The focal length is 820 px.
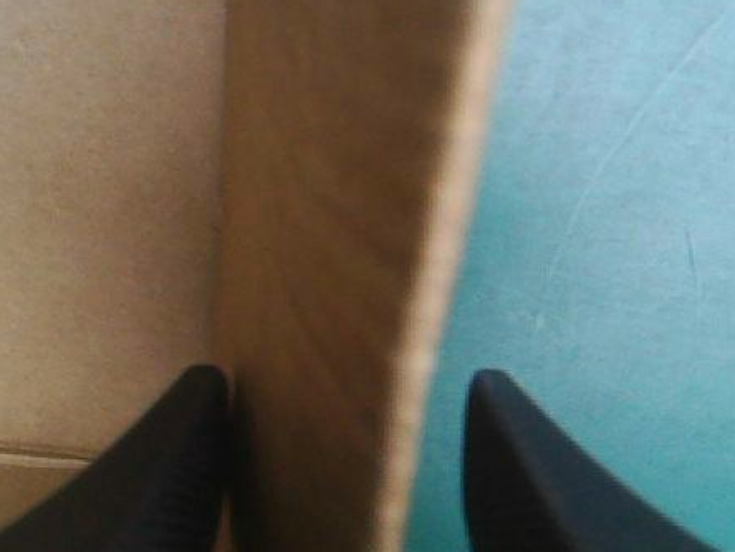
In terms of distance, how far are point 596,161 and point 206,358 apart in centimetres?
8.8

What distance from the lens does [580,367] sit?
177 mm

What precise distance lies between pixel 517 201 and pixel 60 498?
108mm

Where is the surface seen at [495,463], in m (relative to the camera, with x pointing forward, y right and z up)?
(0.104, 0.016, -0.023)

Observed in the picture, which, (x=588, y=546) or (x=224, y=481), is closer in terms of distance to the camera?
(x=588, y=546)

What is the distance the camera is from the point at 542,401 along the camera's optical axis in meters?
0.18

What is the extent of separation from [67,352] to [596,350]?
109 mm

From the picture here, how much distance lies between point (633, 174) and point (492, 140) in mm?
29

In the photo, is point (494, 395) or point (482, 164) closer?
point (494, 395)

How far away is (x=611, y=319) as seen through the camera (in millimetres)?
173

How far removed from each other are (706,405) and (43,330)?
13.8 centimetres

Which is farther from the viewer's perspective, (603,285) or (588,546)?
(603,285)

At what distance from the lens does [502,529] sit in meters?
0.10

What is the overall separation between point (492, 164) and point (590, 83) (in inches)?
0.94

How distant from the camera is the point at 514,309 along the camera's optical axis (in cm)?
17.2

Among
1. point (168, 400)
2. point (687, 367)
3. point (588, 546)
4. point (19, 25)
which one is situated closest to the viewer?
point (588, 546)

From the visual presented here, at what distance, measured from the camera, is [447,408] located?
0.18 metres

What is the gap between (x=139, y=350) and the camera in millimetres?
164

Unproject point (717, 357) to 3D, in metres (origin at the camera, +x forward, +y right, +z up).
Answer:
(0.177, 0.073, -0.017)

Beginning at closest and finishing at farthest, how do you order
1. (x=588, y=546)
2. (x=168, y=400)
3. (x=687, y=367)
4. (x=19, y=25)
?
(x=588, y=546), (x=168, y=400), (x=19, y=25), (x=687, y=367)

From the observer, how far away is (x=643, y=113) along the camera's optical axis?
16.0 centimetres

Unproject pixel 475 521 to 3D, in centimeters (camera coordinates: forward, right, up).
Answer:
(11.5, 1.5, -3.3)

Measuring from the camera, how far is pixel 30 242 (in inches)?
6.17
